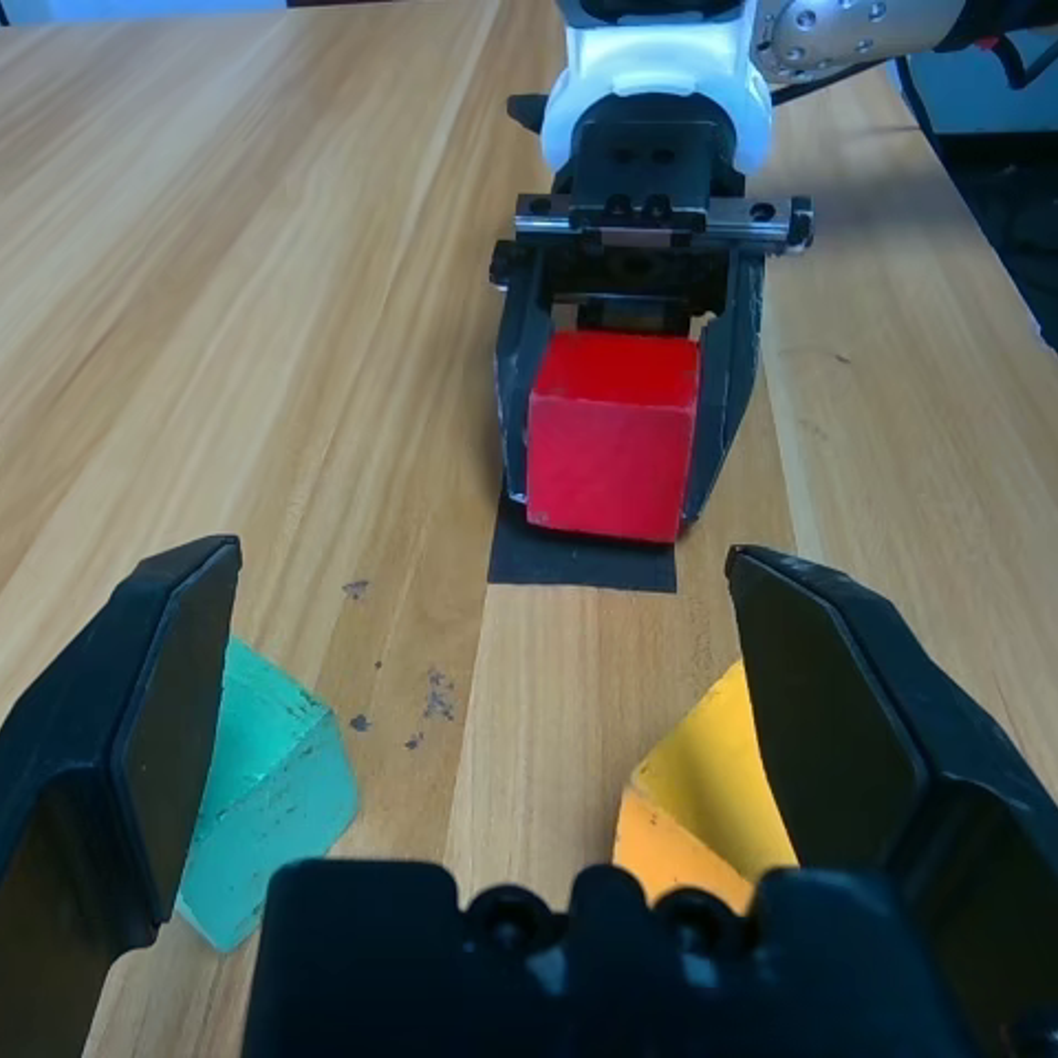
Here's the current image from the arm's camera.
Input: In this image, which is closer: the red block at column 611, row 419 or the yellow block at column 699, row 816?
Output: The yellow block is in front.
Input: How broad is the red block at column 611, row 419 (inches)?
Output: Probably around 1.6 inches.
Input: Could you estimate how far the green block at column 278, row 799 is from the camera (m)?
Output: The depth is 0.157 meters.
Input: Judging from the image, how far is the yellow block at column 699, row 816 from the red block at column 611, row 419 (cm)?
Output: The distance is about 10.2 centimeters.
